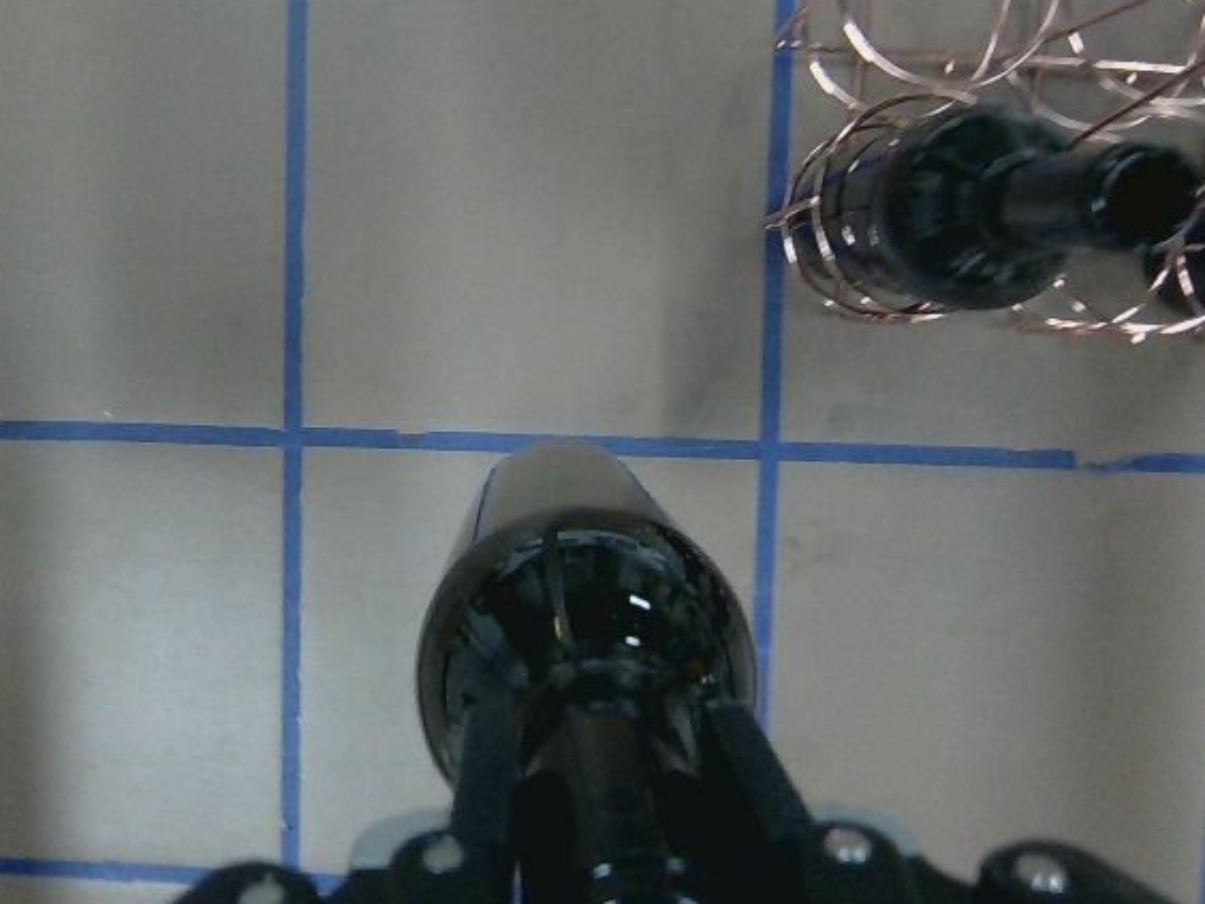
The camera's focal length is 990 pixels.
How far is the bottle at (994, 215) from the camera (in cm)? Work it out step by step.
Actual span: about 6.5 cm
Opposite edges: (975, 308), (1017, 111)
Apparent span = sqrt((1017 - 975)^2 + (308 - 111)^2) = 201 px
Depth = focal length * actual span / apparent span = 990 * 6.5 / 201 = 32.0 cm
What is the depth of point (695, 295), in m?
0.50
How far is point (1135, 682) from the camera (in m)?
0.50
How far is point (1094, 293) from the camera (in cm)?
49.0
